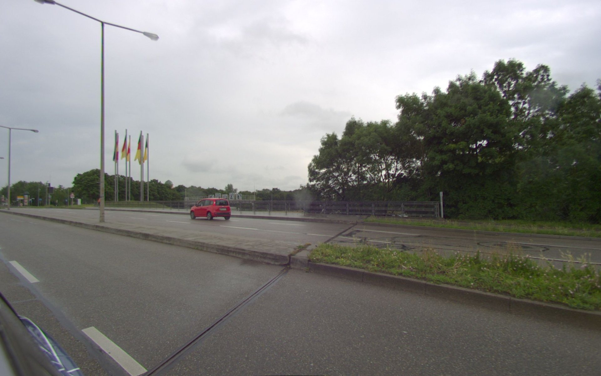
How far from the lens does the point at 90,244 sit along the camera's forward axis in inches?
404

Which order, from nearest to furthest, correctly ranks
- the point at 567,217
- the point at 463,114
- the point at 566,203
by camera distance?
the point at 463,114, the point at 567,217, the point at 566,203

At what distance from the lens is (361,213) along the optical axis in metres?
26.7

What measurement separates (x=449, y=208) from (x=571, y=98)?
8.77 m

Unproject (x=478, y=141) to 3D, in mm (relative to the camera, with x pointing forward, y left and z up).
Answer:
(17218, -10054, 2437)

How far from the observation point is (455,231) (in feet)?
50.5

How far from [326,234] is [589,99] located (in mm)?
16908

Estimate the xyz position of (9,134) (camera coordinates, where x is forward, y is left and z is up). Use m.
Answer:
(39.38, 36.04, 6.39)

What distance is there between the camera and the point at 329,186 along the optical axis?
2770 cm

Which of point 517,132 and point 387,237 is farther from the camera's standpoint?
point 517,132

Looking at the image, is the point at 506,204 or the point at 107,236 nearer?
the point at 107,236

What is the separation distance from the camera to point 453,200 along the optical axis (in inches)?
796

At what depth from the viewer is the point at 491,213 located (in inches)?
752

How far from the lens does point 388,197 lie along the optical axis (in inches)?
901

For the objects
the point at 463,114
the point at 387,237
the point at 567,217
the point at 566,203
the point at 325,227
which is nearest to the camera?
the point at 387,237

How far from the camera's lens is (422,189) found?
23938 millimetres

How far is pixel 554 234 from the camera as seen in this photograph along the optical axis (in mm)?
13376

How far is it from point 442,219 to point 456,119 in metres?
5.94

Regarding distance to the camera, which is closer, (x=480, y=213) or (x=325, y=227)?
(x=325, y=227)

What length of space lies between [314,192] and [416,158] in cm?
913

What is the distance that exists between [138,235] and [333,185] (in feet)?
57.2

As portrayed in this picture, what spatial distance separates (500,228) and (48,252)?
17.6m

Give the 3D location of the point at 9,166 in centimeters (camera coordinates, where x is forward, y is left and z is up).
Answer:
(3919, 3587, 251)
